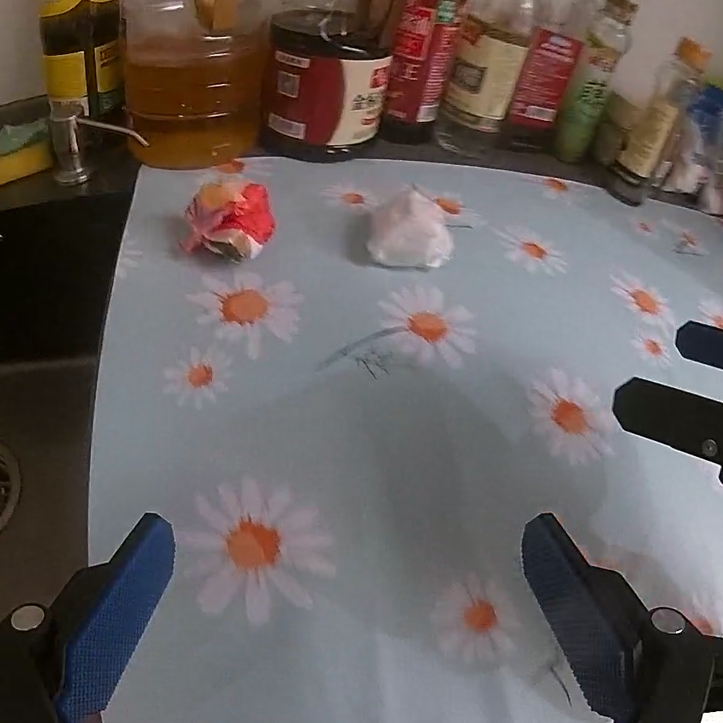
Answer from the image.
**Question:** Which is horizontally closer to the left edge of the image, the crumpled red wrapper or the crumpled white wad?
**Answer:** the crumpled red wrapper

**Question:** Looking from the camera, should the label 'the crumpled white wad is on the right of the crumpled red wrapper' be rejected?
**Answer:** no

